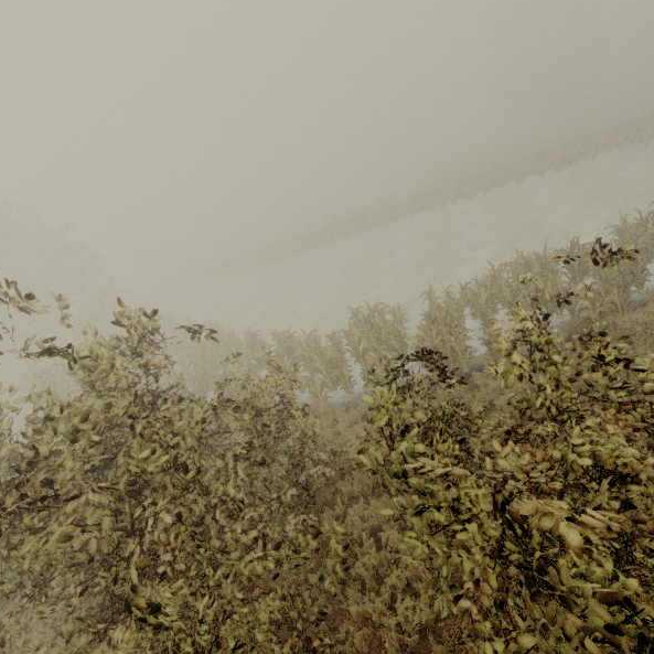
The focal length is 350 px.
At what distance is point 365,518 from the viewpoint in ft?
25.9

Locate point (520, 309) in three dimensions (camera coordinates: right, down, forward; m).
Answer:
(2.33, -0.22, 4.33)

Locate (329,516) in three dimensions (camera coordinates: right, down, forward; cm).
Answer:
(4, 447, 844)

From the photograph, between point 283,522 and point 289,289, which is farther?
point 289,289

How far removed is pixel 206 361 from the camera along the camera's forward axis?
17941mm

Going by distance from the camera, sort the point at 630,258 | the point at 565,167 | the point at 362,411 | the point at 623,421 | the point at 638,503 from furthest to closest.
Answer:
the point at 565,167 → the point at 362,411 → the point at 638,503 → the point at 630,258 → the point at 623,421

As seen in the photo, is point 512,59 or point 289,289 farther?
point 512,59

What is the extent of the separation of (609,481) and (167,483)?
421 centimetres

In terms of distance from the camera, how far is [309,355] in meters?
14.2

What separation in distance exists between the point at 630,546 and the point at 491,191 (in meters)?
35.0

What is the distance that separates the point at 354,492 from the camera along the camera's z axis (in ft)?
28.6

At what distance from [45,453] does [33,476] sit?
25cm

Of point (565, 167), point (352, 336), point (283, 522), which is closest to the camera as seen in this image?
point (283, 522)

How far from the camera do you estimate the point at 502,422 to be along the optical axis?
8339mm

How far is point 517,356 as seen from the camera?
2975 millimetres

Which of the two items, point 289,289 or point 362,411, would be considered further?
point 289,289

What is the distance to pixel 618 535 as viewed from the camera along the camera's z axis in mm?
4030

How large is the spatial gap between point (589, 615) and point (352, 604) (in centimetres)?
601

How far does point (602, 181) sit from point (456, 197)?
1088cm

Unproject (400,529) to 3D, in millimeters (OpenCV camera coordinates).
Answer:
(1555, 4290, 7610)
